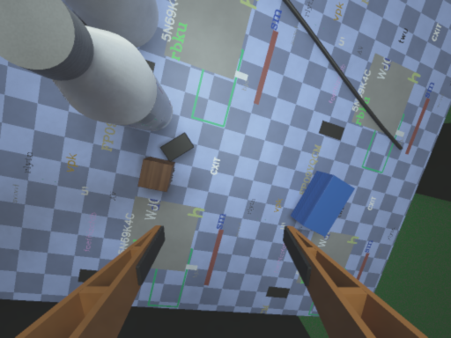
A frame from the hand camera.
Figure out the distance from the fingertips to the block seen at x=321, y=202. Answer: 22.1 cm.
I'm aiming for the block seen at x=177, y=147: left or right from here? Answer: Left.
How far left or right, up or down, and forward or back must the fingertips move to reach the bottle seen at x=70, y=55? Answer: Left: 5.9 cm, up: 9.7 cm, back: 2.7 cm.
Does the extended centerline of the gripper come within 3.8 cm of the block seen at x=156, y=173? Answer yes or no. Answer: No.
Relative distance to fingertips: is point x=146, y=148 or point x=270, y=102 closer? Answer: Point x=146, y=148.
